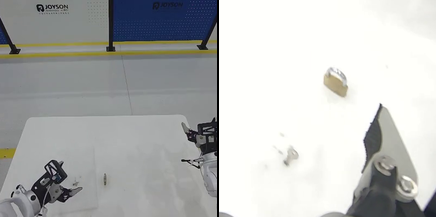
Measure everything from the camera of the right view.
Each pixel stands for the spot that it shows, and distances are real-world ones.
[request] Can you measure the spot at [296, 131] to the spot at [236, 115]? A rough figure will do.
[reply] around 11 cm
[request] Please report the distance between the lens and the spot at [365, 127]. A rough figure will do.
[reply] around 34 cm
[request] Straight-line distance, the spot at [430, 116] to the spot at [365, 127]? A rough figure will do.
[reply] around 10 cm
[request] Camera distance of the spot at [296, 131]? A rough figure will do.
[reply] around 33 cm
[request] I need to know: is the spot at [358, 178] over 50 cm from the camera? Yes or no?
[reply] no
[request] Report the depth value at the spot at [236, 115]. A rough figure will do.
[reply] around 33 cm
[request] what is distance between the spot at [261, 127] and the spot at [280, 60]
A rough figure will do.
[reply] around 14 cm
